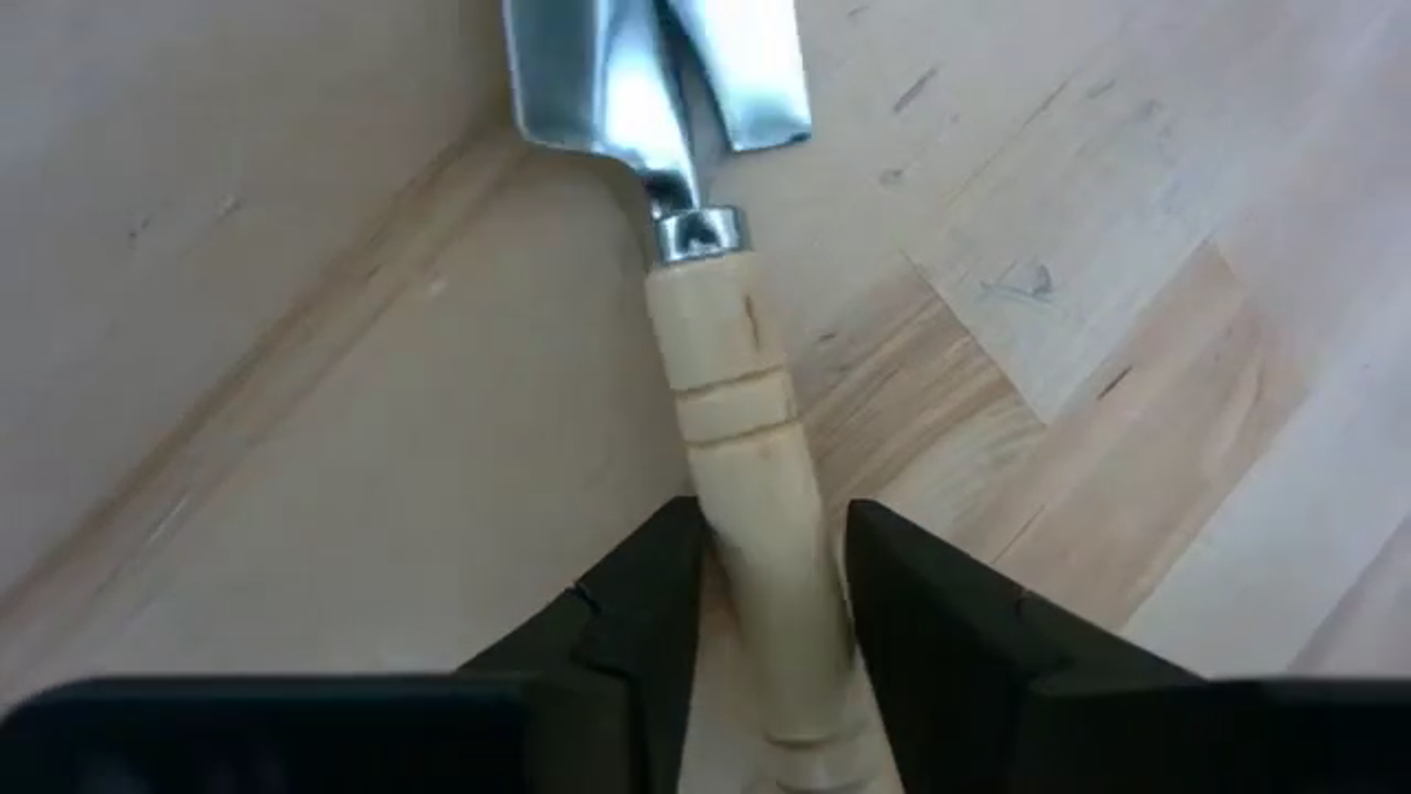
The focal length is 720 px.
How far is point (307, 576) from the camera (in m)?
0.104
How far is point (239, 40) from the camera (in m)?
0.096
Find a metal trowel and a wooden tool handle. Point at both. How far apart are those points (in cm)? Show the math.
Metal trowel: pixel (605, 54), depth ≈ 8.9 cm
Wooden tool handle: pixel (722, 351), depth ≈ 9.1 cm
Offset in the image plane ≈ 4.0 cm
Depth offset = 9.1 - 8.9 = 0.2 cm
Distance = √(offset in the image plane² + depth offset²) = √(4.0² + 0.2²) = 4.0 cm
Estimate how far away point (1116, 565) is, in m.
0.127
